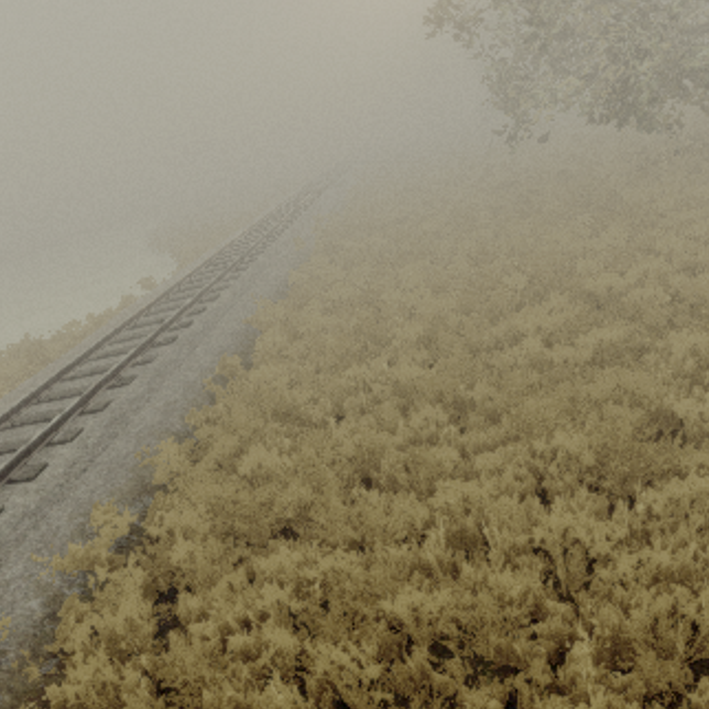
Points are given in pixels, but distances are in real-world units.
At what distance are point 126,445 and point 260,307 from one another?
7.62 metres

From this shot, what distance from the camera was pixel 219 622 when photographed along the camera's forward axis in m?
5.75

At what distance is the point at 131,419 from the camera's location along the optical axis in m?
10.8

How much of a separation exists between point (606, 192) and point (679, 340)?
10.7 meters

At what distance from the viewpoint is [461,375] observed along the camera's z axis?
9902 millimetres

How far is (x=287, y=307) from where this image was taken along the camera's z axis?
15.3 meters

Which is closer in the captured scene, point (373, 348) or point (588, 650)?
point (588, 650)

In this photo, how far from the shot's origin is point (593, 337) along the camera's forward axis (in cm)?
990

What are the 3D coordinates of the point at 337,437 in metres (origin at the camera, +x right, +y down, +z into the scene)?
(-0.23, 1.06, 8.83)

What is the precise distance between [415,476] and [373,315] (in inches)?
270

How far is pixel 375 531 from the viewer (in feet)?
20.7

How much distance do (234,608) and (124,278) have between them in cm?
3193

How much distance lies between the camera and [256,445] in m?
9.20

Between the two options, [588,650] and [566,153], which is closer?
[588,650]

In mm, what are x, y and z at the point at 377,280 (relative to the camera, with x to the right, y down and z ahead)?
(426, -1587, 17303)

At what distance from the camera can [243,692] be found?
16.2 ft

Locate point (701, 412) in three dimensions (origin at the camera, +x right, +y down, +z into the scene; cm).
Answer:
(354, 69, 802)

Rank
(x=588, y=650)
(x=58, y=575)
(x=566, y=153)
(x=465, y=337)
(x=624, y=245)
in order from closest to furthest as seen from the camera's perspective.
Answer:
(x=588, y=650) → (x=58, y=575) → (x=465, y=337) → (x=624, y=245) → (x=566, y=153)

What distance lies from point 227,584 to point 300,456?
2.02m

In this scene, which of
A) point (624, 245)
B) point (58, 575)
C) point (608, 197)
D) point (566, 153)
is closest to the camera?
point (58, 575)

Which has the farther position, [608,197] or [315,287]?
[608,197]

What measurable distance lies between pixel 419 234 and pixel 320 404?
11.2m

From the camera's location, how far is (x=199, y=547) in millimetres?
6619
